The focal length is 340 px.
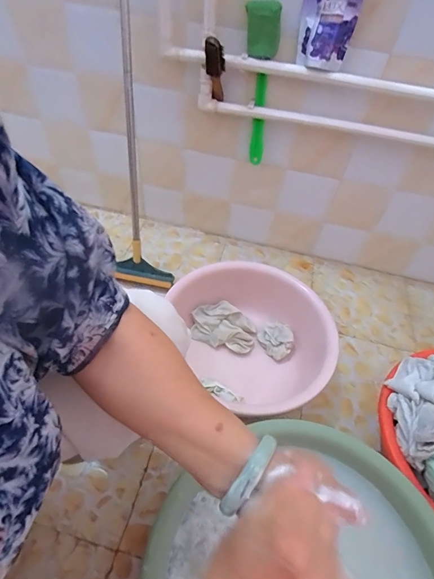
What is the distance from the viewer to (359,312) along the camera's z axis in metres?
1.003

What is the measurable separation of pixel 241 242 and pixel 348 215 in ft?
1.136

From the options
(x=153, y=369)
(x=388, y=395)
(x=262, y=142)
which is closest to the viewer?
(x=153, y=369)

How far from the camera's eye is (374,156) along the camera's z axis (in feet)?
2.798

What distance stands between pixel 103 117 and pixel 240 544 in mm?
955

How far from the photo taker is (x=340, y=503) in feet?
0.977

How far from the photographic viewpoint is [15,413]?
0.226 m

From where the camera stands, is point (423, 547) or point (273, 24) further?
point (273, 24)

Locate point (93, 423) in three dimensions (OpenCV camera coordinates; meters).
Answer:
(-0.149, 0.161, 0.412)

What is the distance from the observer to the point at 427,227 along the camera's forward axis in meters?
0.950

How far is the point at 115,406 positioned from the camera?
31.6 centimetres

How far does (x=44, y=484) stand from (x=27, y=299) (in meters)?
0.152

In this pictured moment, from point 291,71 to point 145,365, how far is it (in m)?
0.733

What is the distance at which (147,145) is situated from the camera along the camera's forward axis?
1.006 metres

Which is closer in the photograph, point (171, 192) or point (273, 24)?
point (273, 24)

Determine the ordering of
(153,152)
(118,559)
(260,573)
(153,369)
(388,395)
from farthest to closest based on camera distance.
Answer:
(153,152), (388,395), (118,559), (153,369), (260,573)

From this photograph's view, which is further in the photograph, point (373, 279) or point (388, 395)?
point (373, 279)

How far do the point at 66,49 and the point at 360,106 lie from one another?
69.2 cm

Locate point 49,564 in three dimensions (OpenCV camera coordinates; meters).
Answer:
(-0.288, 0.471, 0.588)

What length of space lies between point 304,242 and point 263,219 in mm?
158

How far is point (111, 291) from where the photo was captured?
12.54 inches

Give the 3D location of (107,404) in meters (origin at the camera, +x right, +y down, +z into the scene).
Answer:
(-0.103, 0.108, 0.322)

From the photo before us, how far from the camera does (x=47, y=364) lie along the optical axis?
0.936ft
